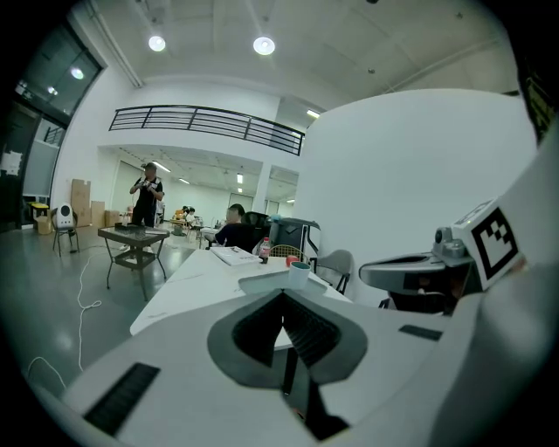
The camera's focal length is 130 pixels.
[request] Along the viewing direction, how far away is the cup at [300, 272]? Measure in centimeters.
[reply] 45.2 cm
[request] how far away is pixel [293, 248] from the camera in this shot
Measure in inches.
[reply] 64.3 in
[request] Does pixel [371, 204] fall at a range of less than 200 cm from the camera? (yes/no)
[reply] Yes
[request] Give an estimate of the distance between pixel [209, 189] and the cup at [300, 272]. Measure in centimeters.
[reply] 590.0 cm
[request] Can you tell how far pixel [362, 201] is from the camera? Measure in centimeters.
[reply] 141.3 cm
